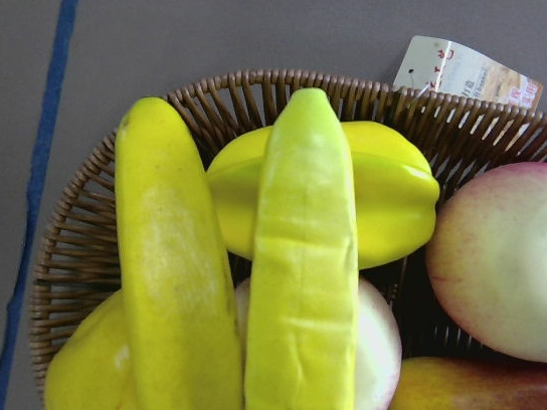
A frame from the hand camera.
Between pixel column 3, row 274 and pixel column 341, row 147, which is further from where the shot was taken?
From the camera's viewpoint, the farther of pixel column 341, row 147 and pixel column 3, row 274 is pixel column 3, row 274.

What's the depth of pixel column 200, row 229 in this frame? Roughly is fine.
Pixel column 200, row 229 is at a depth of 16 centimetres.

Guess how far pixel column 473, row 193 is from the lens. Roughly is fine.
From the look of it, pixel column 473, row 193 is 19 centimetres from the camera.

Less than 30 centimetres between the lens and pixel column 413, row 7? Reply YES or NO.
YES.

Next, the distance between pixel column 107, row 163 and pixel column 200, row 229. Roughly is fine.
Between pixel column 107, row 163 and pixel column 200, row 229, the distance is 8 centimetres.

Less than 44 centimetres between the lens and pixel column 107, row 163? Reply YES or NO.
YES.

So how far is pixel column 341, row 147 from pixel column 473, row 193? Roughly is fine.
The estimated distance from pixel column 473, row 193 to pixel column 341, row 147 is 8 centimetres.

Measure the straight-line distance from pixel column 413, row 7 to pixel column 57, row 61. Roughly is fine.
Measured in 3D, the distance from pixel column 413, row 7 to pixel column 57, row 61 is 20 centimetres.

